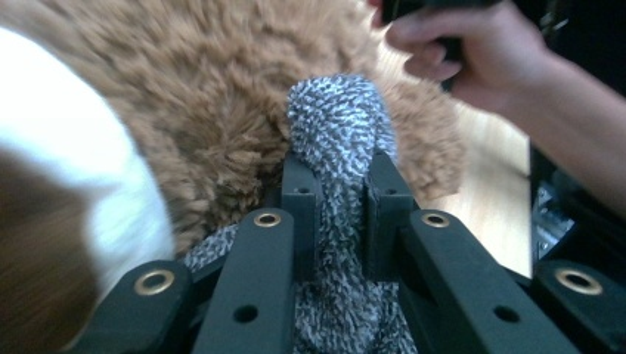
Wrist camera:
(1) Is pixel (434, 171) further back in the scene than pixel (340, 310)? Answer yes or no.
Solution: Yes
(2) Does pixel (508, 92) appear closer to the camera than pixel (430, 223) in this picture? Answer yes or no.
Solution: No
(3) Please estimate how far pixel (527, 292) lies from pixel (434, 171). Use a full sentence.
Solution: The vector from pixel (527, 292) to pixel (434, 171) has a length of 5.8 in.
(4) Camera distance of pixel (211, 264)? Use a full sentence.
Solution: The camera is separated from pixel (211, 264) by 2.9 in.
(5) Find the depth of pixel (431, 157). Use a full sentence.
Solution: From where the picture was taken, pixel (431, 157) is about 7.8 in away.
